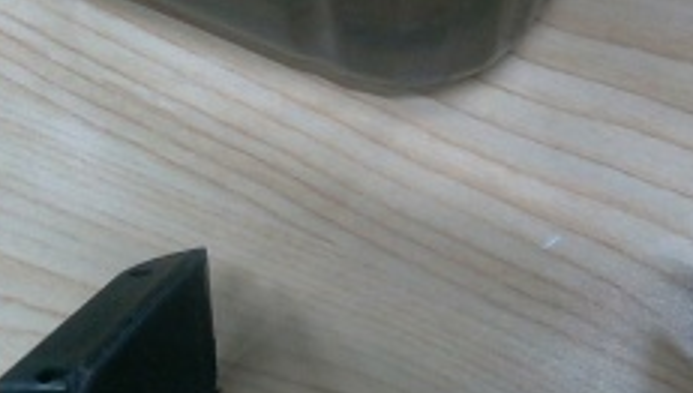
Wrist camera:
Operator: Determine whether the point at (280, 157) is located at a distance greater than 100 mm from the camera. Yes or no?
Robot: yes
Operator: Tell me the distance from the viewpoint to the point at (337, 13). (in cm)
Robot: 12.7 cm
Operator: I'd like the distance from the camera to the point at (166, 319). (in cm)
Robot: 7.7 cm
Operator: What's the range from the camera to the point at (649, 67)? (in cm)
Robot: 13.1 cm
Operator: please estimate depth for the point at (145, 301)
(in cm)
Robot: 7.5 cm
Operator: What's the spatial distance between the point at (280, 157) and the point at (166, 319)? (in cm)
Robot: 5.4 cm
